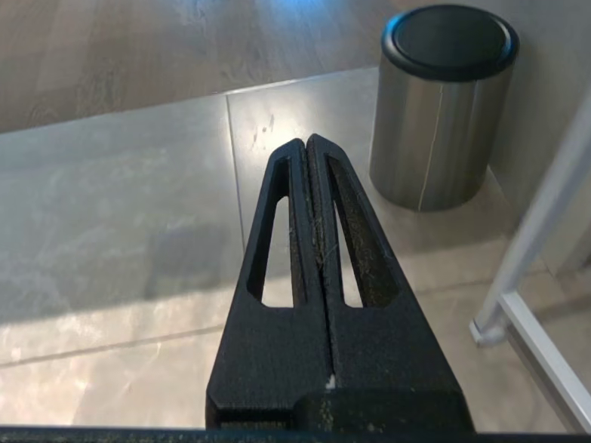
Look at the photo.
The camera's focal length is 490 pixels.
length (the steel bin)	36 cm.
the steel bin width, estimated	20 cm.
